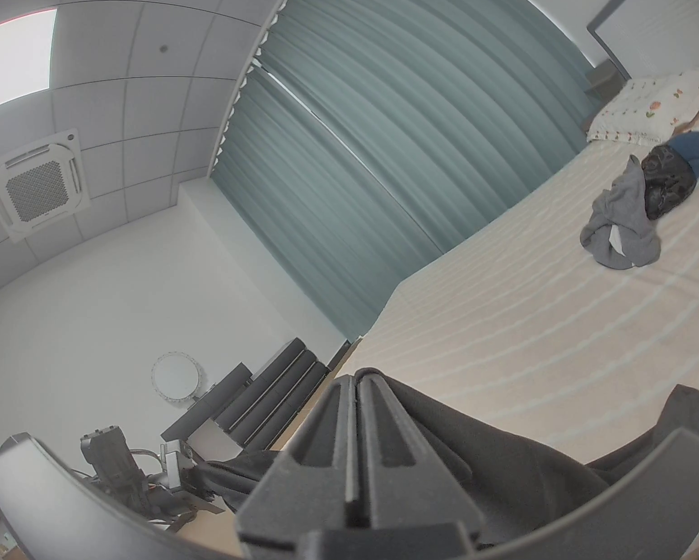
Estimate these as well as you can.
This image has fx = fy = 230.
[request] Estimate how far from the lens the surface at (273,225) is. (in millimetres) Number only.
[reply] 2530
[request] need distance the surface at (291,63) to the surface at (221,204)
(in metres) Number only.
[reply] 1.855
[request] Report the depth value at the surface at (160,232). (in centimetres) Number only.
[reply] 235.0
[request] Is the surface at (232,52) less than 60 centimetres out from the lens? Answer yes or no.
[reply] No.
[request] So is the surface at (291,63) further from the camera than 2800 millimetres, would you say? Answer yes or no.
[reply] No.
